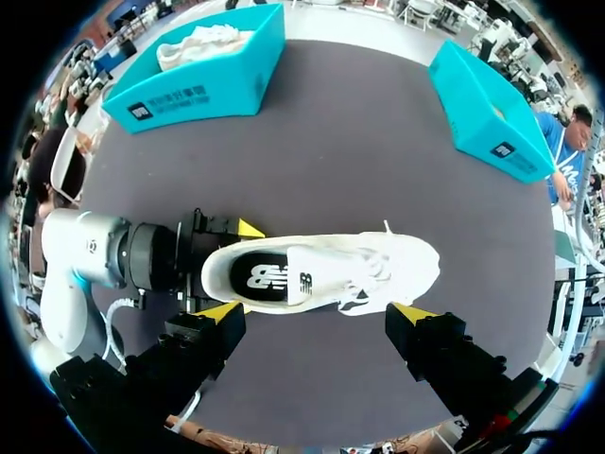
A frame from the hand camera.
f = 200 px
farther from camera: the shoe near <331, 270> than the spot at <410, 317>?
Yep.
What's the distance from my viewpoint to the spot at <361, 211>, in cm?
28.9 cm.
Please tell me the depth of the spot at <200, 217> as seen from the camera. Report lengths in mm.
215 mm.
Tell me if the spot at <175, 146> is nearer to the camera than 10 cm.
Nope.
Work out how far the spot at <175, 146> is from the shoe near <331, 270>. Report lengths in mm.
367 mm.
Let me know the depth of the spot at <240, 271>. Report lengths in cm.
22.6 cm.
